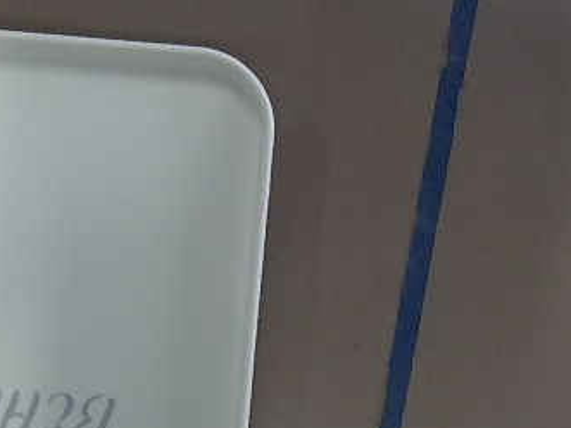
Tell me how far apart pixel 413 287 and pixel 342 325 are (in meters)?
0.035

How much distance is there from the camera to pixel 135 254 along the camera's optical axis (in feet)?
1.141

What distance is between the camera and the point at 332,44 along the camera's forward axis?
344mm

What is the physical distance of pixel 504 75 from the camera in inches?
13.37

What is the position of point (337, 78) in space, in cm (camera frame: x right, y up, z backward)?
(2.2, 5.8, -34.4)

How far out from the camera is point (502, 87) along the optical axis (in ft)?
1.114

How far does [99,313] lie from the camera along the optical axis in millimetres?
349

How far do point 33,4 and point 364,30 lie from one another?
143mm

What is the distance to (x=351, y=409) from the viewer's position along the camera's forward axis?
34.2cm

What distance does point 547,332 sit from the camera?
0.337 meters

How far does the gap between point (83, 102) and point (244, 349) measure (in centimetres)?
12.6

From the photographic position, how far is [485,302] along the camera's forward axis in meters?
0.339

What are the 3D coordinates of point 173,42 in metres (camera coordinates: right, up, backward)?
(-0.048, 0.074, -0.349)

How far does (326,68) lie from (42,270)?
150mm

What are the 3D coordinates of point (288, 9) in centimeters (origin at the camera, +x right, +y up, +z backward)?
(0.2, 8.8, -34.6)

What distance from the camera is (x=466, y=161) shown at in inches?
13.39

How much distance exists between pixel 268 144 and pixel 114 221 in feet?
0.243
